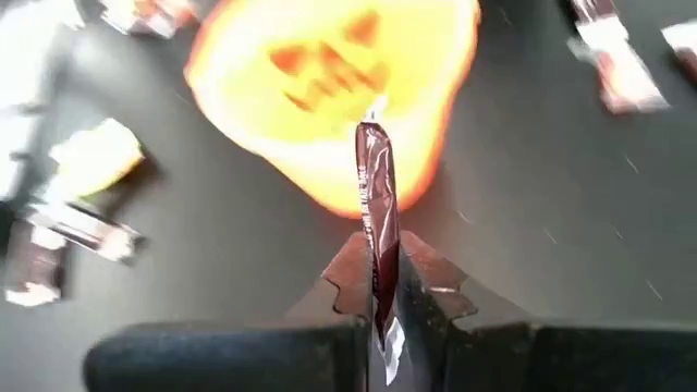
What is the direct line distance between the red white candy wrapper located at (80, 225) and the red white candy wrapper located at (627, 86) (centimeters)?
44.7

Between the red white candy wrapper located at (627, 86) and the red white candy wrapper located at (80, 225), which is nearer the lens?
red white candy wrapper located at (627, 86)

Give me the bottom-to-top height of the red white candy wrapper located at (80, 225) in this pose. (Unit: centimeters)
1.6

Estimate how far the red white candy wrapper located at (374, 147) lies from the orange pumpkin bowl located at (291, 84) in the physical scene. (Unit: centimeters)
18.5

